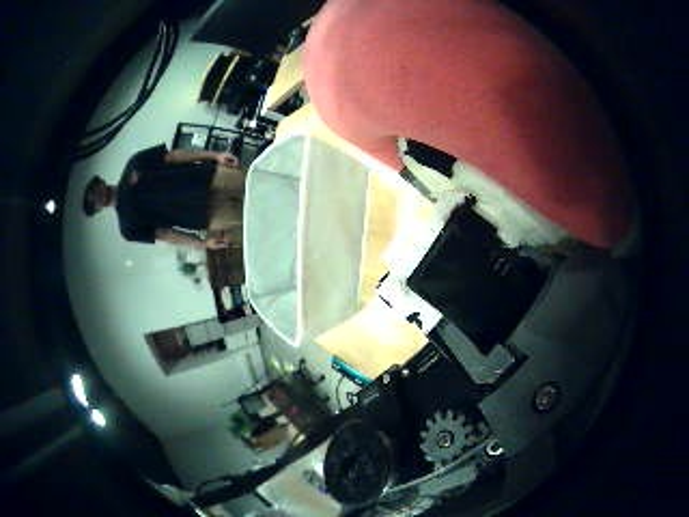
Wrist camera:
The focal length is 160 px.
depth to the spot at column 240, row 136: 1.68 meters
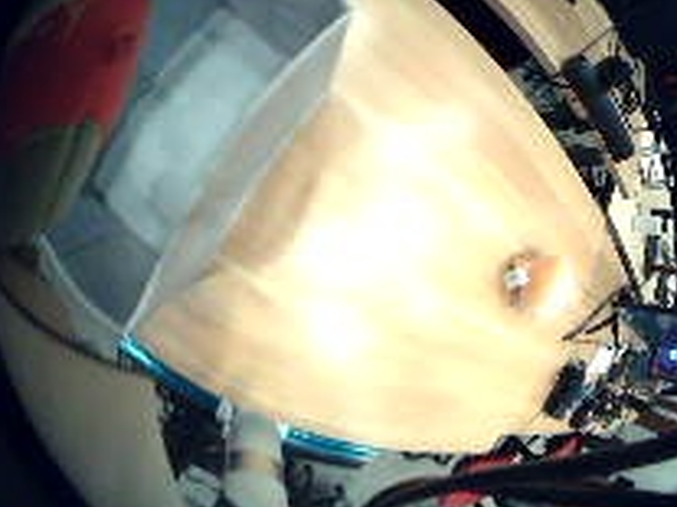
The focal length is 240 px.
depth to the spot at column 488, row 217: 0.36 meters
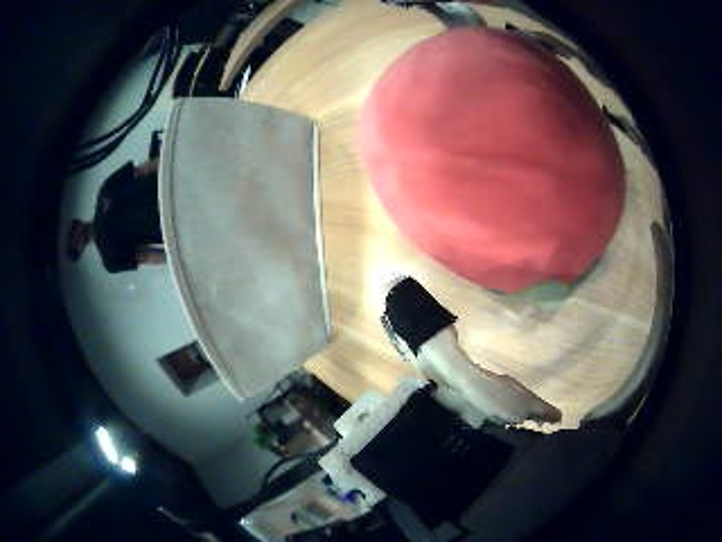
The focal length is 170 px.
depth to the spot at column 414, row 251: 0.14 meters
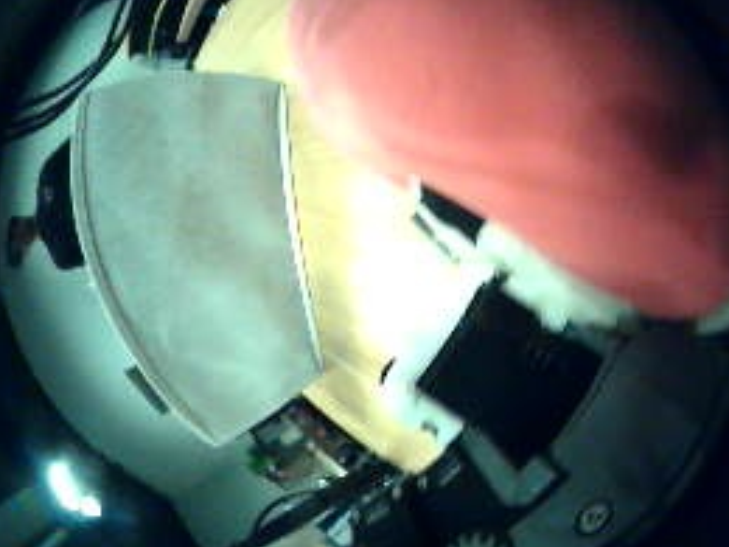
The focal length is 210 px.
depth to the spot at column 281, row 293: 0.18 meters
